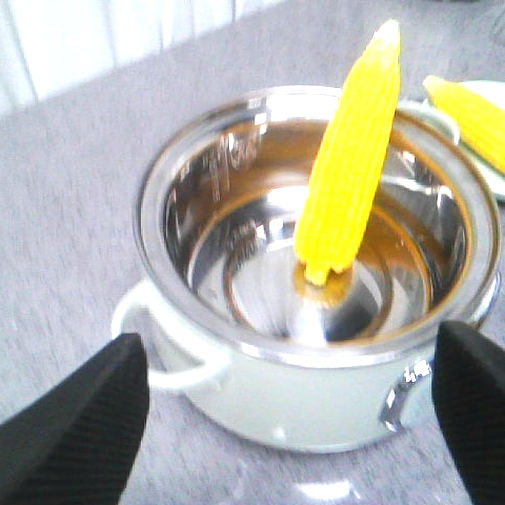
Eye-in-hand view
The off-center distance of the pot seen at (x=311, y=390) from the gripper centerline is 0.016 metres right.
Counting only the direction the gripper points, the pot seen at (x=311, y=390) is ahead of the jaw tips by 0.131 metres.
